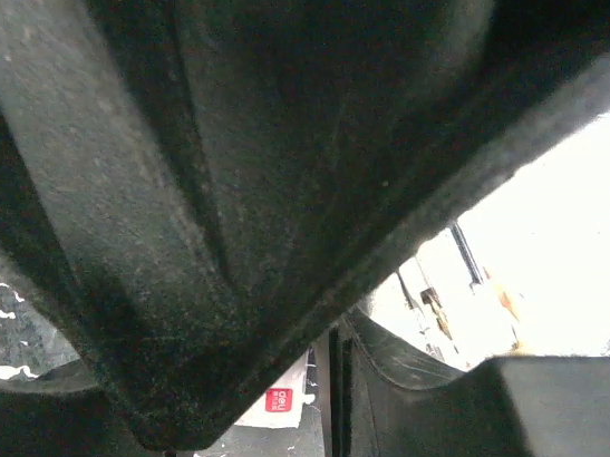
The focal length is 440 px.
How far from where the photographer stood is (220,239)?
0.045m

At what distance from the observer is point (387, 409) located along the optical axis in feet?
0.202

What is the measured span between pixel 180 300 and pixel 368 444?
0.045m

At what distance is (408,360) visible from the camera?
0.081m

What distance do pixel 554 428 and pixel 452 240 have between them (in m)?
0.110

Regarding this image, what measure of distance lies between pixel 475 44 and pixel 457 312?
0.356ft

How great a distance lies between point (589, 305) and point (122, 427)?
0.498ft

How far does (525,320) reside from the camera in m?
0.130

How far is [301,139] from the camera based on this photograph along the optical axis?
0.134 ft

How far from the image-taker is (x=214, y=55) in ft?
0.124

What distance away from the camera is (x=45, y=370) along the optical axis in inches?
6.25

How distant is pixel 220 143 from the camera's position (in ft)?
0.135

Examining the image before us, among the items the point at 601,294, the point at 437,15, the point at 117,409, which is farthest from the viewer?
the point at 601,294

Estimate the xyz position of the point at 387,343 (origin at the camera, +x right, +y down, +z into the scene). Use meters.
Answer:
(0.017, 0.024, 0.091)

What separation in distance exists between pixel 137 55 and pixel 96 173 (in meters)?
0.012

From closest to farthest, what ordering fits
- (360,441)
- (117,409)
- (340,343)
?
(117,409) < (360,441) < (340,343)

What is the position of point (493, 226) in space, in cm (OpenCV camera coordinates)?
(6.3, 0.0, 14.9)

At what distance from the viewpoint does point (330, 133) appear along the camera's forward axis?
0.040 metres

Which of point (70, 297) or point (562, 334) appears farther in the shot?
point (562, 334)

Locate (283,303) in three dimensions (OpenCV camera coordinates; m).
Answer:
(-0.002, 0.008, 0.049)

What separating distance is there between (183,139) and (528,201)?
0.451 ft

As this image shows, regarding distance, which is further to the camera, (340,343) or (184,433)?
(340,343)

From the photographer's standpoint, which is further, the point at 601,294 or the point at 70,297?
the point at 601,294
